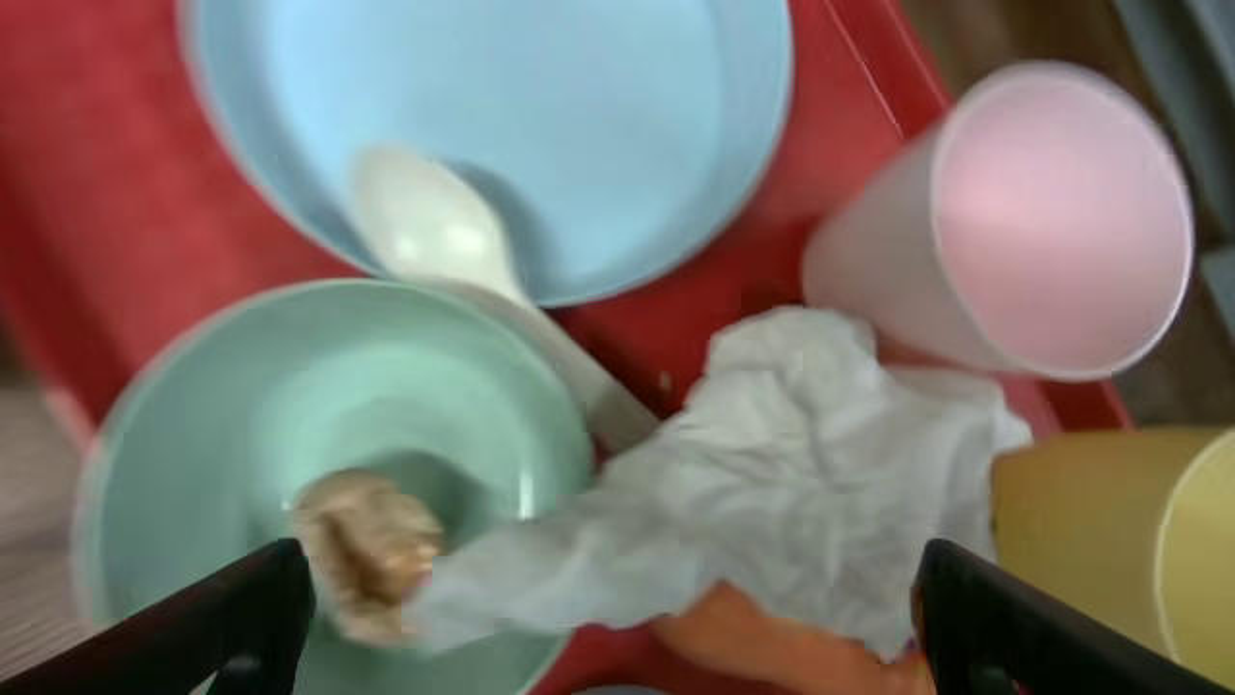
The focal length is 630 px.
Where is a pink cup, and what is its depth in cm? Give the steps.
Location: (1052, 203)
Opposite edges: (921, 348), (1159, 128)
Span in the image = sqrt((1159 - 921)**2 + (348 - 128)**2) = 324 px
True span ~ 8.2 cm
Depth = focal length * true span / span in the image = 630 * 8.2 / 324 = 15.9 cm
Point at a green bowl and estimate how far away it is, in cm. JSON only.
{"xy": [230, 444], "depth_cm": 17.4}
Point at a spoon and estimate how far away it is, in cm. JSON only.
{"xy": [435, 221], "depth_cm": 17.6}
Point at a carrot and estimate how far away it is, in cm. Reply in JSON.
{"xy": [774, 639], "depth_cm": 18.4}
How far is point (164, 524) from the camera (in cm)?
15.7
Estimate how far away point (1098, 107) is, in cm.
16.0
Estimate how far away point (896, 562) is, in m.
0.142
